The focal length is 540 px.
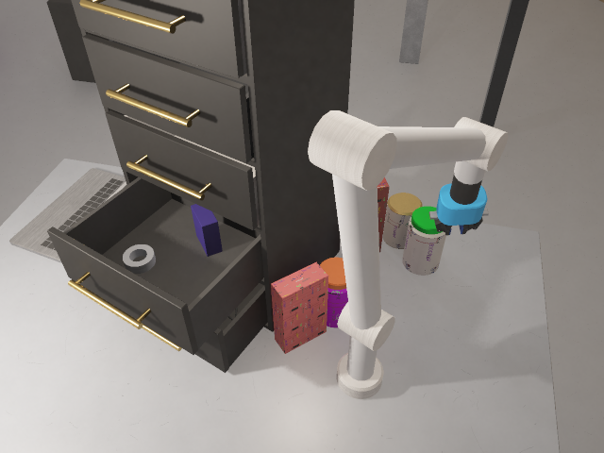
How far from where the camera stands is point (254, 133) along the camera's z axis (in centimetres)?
73.5

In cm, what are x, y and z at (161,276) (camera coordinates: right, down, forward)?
(-25.4, 9.0, 96.3)

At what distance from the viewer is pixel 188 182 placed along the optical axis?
0.878 m

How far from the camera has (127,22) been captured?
725 millimetres

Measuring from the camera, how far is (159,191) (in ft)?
3.520

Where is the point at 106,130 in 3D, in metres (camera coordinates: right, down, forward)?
(-0.982, -0.480, 2.661)

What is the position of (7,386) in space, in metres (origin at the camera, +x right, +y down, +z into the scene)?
(-0.539, 0.292, 0.965)

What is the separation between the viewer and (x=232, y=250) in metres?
1.008

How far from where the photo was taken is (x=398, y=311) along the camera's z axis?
1085mm

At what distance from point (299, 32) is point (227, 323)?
57.4cm

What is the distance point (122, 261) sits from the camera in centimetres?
98.8

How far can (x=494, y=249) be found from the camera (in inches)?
47.58

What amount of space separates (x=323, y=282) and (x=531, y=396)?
0.417 m

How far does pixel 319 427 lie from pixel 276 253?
11.92 inches

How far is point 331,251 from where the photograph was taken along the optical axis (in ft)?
3.820

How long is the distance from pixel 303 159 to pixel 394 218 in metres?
0.349

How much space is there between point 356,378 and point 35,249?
30.61 inches
